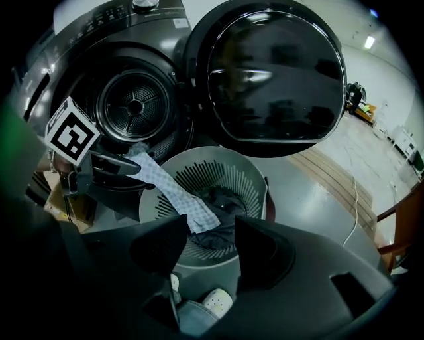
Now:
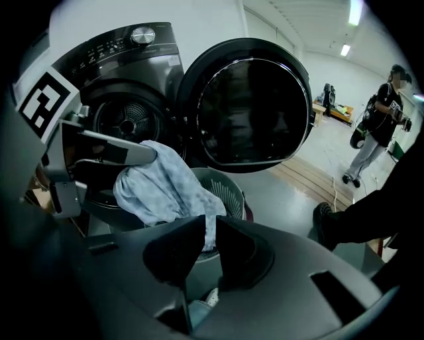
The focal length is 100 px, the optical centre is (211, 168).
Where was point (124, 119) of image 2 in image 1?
[132, 98]
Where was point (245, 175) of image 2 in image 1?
[264, 161]
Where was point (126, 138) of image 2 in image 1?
[134, 119]
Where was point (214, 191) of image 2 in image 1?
[226, 177]
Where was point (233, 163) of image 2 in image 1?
[252, 138]
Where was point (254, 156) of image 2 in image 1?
[280, 133]
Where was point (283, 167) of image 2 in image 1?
[305, 160]
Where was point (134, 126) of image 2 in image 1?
[142, 106]
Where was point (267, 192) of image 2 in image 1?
[286, 185]
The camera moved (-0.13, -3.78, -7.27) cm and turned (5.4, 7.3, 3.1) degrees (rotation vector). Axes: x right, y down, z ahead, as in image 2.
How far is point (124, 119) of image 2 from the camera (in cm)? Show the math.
Match in image 1: (132, 98)
Lens distortion: too large to triangulate
Depth ≈ 50.7 cm
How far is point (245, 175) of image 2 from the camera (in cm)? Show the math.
Match in image 1: (264, 161)
Lens distortion: small
With the camera's turn undone = (264, 161) rotated by (-5.4, -7.3, -3.1) degrees = (248, 168)
Parallax in y = 168 - 175 = -7 px, too small to triangulate
Depth ≈ 70.6 cm
